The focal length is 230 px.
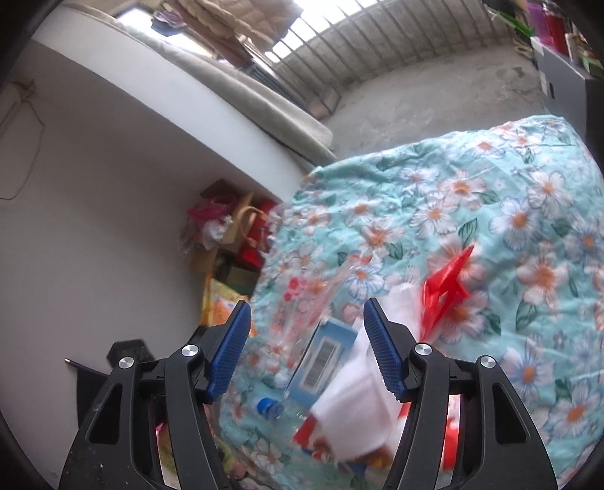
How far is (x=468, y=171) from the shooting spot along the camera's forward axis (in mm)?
244

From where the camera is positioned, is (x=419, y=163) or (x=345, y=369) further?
(x=419, y=163)

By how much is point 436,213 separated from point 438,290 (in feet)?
0.42

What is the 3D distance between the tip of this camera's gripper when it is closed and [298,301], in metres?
0.23

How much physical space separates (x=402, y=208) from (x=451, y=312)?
16.1 centimetres

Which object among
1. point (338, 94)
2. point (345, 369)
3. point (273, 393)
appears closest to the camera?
point (345, 369)

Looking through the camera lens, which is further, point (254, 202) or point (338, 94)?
point (338, 94)

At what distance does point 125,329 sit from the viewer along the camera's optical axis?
3.300 feet

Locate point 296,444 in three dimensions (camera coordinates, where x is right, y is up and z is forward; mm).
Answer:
(-16, -259, 225)

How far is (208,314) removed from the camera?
27.6cm

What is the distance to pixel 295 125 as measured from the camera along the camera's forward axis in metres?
1.13

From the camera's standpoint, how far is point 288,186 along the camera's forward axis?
122.7 cm

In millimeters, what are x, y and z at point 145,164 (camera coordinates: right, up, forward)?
(-967, 493, 1058)

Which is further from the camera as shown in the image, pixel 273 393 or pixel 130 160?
pixel 130 160

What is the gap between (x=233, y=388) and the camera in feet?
1.15

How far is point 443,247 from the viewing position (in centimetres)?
23.7

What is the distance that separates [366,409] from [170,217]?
4.939 ft

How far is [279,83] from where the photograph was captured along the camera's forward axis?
4.276 ft

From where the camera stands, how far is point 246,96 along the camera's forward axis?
958 millimetres

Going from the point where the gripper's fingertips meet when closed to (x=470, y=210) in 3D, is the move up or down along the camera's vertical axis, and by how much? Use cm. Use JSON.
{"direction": "up", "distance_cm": 8.2}

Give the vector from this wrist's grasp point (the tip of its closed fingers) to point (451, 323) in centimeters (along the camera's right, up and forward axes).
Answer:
(14.6, -4.1, 6.9)

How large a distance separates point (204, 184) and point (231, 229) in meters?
0.39

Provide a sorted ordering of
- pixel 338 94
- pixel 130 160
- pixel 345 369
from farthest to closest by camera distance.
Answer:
pixel 338 94 → pixel 130 160 → pixel 345 369

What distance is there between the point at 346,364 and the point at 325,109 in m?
1.93

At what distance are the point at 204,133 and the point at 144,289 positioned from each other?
960mm

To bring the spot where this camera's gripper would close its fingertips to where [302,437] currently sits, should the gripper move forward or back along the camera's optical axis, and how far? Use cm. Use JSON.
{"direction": "forward", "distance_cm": 2.7}

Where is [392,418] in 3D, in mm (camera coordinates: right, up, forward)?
(55, -114, 117)
